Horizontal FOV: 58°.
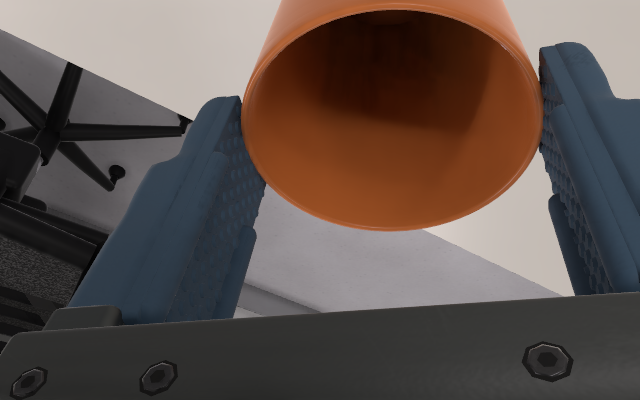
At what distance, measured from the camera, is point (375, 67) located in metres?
0.213

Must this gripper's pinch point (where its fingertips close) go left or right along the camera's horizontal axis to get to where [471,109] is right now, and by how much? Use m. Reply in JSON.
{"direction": "right", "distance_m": 0.029}

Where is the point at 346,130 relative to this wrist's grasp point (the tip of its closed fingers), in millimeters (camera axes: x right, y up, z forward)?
(-9, 2, 40)

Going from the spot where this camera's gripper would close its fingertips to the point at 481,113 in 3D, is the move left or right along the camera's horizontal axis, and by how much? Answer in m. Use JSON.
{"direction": "right", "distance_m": 0.030}

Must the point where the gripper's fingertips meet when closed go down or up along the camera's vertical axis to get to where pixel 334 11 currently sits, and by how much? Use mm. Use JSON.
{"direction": "up", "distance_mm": 18}

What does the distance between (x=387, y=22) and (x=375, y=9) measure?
11.4cm

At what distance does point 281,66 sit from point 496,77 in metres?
0.063

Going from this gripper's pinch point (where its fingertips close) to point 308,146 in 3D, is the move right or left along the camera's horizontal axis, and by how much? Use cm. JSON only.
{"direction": "left", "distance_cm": 2.1}

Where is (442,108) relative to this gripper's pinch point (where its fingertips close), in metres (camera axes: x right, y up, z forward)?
(0.022, 0.009, 0.039)

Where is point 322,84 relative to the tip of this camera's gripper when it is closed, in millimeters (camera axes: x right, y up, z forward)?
(-17, 18, 46)

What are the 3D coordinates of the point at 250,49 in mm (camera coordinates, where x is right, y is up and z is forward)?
(-48, 103, 398)

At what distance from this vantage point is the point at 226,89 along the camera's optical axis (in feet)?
1.395

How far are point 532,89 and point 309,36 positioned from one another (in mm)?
92

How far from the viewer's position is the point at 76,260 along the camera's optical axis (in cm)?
102.4

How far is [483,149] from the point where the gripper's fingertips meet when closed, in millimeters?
34

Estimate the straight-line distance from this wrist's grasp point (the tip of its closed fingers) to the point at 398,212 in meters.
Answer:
0.033

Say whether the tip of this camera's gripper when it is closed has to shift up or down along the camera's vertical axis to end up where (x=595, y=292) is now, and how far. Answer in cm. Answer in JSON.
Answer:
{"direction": "down", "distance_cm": 3.7}

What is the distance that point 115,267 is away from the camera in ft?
0.336

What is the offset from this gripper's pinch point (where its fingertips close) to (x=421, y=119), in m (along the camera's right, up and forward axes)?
(0.016, 0.006, 0.041)

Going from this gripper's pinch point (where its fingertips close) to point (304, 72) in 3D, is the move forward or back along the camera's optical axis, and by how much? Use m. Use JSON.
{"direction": "forward", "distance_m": 0.040}
